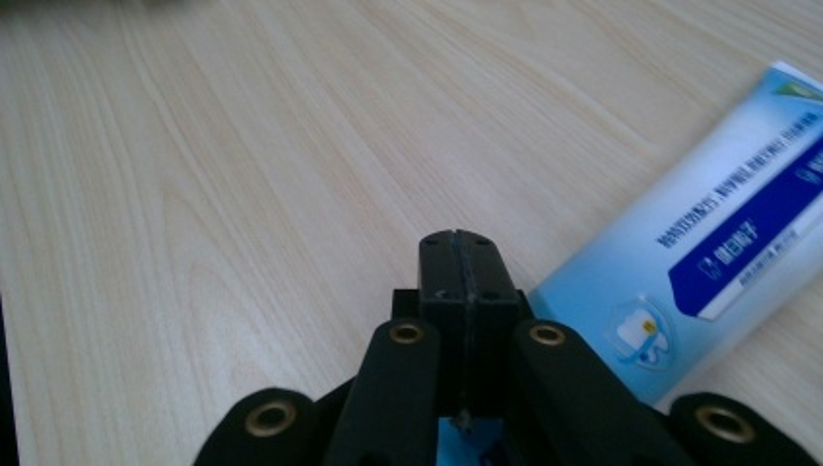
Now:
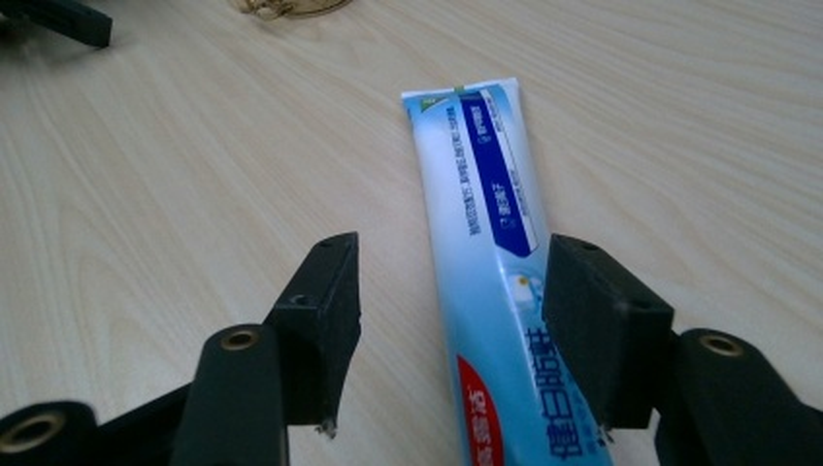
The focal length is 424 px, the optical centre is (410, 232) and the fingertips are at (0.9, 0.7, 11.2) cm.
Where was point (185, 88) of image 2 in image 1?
[307, 48]
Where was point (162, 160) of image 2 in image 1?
[283, 144]
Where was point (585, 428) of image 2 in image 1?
out of view
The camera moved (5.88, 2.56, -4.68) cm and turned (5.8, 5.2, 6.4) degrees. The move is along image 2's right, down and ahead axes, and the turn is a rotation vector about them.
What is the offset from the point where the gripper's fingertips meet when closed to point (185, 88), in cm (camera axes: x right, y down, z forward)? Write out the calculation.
Same point in image 1: (307, 48)
Lens distortion: small
With the camera's turn undone = (307, 48) rotated by (-5.8, -5.2, -6.4) degrees = (252, 107)
Disparity in x = 252 − 185 = 67 px
Pixels from centre = 252 − 410 = -158 px
Depth = (focal length × move right − pixels from centre × move ahead) ÷ disparity = (424 × 5.88 − (-158) × (-4.68)) ÷ 67 = (2493.12 − 739.44) ÷ 67 = 1753.68 ÷ 67 = 26.2 cm
Right of the camera ≈ -14.1 cm
Down from the camera ≈ -9.0 cm
From the fingertips = (right, down, depth) − fingertips = (-14.1, -9.0, 26.2) − (0.9, 0.7, 11.2) = (-15.0, -9.7, 15.0) cm
If I closed now, would that point be between the fingertips? no
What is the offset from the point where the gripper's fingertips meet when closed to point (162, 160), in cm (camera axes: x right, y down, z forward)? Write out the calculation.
Same point in image 1: (283, 144)
Lens distortion: small
With the camera's turn undone = (283, 144) rotated by (-5.8, -5.2, -6.4) degrees = (235, 203)
Disparity in x = 235 − 162 = 73 px
Pixels from centre = 235 − 410 = -175 px
Depth = (focal length × move right − pixels from centre × move ahead) ÷ disparity = (424 × 5.88 − (-175) × (-4.68)) ÷ 73 = (2493.12 − 819) ÷ 73 = 1674.12 ÷ 73 = 22.9 cm
Right of the camera ≈ -13.6 cm
Down from the camera ≈ -4.0 cm
From the fingertips = (right, down, depth) − fingertips = (-13.6, -4.0, 22.9) − (0.9, 0.7, 11.2) = (-14.5, -4.7, 11.7) cm
If I closed now, would that point be between the fingertips? no
